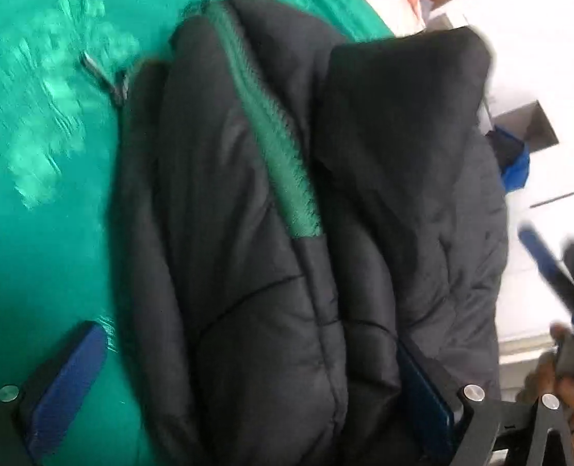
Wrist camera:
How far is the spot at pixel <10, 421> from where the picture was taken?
about 4.1 centimetres
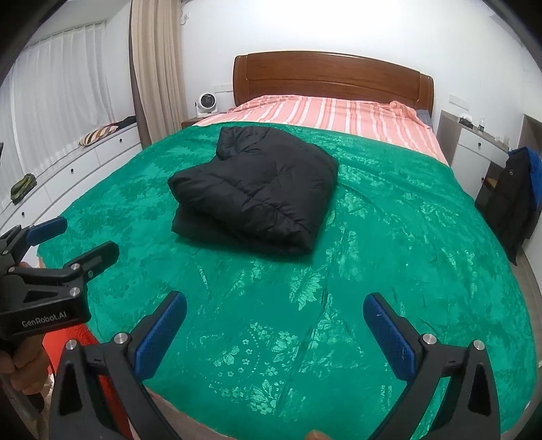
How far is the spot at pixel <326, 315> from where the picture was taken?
about 27.1 centimetres
